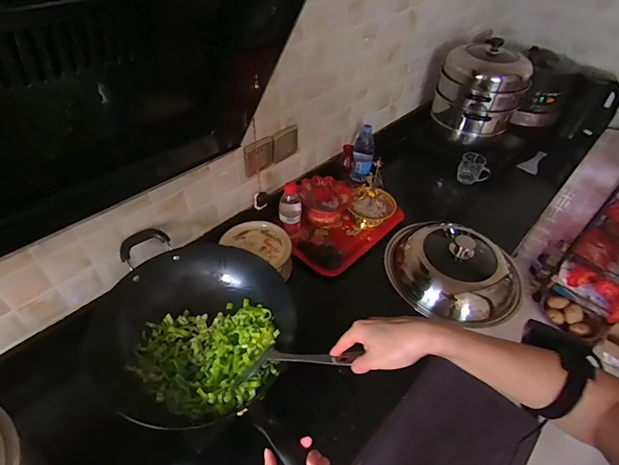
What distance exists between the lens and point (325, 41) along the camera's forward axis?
90.9 cm

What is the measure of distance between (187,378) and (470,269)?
85.1 cm

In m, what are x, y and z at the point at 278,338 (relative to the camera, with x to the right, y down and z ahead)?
(-0.061, 0.208, 0.715)

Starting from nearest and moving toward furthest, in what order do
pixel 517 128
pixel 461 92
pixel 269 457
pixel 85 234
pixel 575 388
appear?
1. pixel 575 388
2. pixel 269 457
3. pixel 85 234
4. pixel 461 92
5. pixel 517 128

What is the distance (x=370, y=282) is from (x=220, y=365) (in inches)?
17.87

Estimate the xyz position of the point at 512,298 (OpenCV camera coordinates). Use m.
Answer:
(0.557, 0.182, 1.011)

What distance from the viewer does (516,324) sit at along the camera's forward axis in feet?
5.425

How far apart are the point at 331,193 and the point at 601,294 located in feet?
5.067

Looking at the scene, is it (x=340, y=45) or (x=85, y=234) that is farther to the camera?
(x=340, y=45)

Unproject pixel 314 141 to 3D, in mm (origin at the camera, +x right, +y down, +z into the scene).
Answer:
(13, -271, 1100)

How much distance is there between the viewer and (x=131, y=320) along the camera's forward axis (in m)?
0.642

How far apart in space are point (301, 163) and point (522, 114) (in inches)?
41.97

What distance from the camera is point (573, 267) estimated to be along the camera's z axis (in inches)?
71.37

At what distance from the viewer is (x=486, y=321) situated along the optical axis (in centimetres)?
96.6

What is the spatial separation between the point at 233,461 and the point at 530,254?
2.221m

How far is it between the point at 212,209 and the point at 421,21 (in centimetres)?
90.0

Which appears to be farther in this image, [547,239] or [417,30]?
[547,239]

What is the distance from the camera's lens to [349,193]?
3.629 ft

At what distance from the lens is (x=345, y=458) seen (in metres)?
0.700

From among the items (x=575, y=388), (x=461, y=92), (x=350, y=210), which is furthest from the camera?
(x=461, y=92)

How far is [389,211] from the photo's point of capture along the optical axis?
43.75 inches

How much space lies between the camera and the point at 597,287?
5.828 ft

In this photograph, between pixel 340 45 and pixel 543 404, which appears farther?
pixel 340 45
